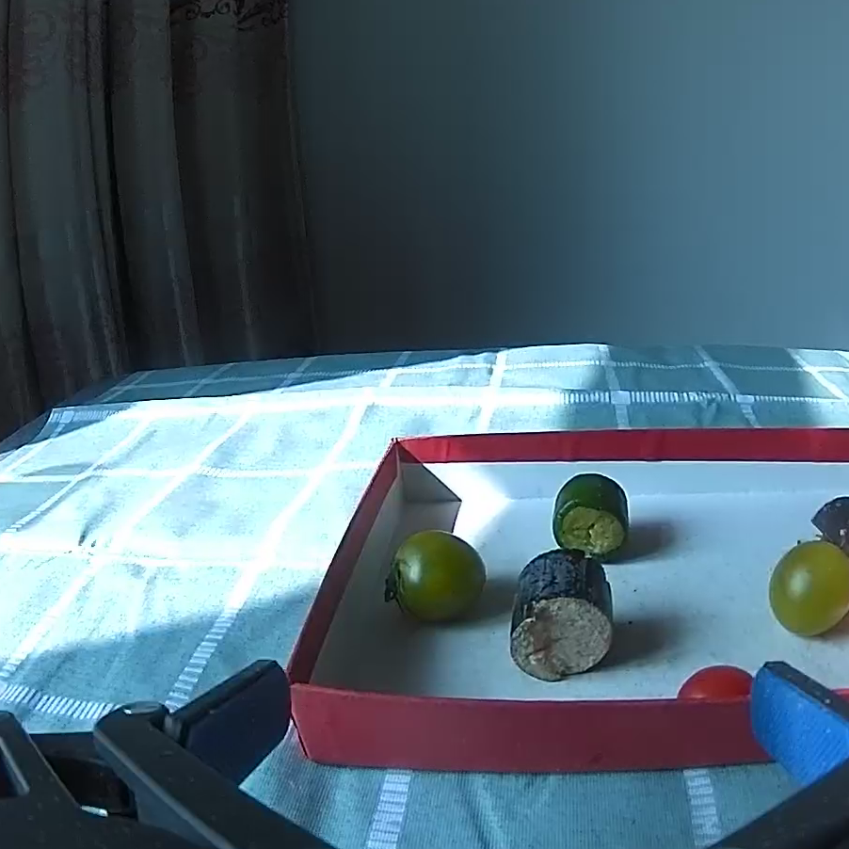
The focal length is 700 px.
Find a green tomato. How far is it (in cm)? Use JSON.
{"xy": [815, 576], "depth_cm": 23.9}
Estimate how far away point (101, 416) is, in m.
0.508
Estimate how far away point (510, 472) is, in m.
0.354
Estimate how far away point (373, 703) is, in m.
0.177
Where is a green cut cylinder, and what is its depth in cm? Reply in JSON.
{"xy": [590, 513], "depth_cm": 29.2}
